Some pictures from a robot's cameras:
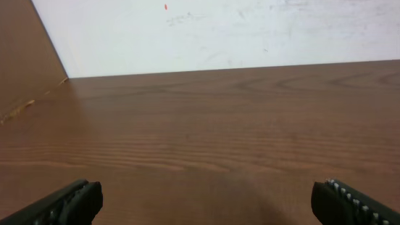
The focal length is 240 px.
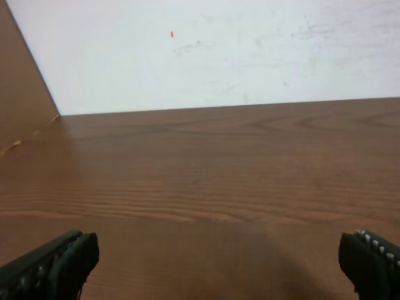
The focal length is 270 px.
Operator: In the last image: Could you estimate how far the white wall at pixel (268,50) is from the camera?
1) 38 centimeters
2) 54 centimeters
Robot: 2) 54 centimeters
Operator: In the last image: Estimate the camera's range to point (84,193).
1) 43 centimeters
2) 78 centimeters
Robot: 1) 43 centimeters
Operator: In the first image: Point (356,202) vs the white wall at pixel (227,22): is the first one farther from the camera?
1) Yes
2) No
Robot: 2) No
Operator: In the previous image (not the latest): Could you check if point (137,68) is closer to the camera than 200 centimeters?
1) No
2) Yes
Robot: 2) Yes
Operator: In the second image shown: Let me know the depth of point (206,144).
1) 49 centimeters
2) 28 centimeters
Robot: 1) 49 centimeters
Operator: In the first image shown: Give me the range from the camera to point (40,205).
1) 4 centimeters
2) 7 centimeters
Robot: 2) 7 centimeters
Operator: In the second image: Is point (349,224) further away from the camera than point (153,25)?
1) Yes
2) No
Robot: 2) No
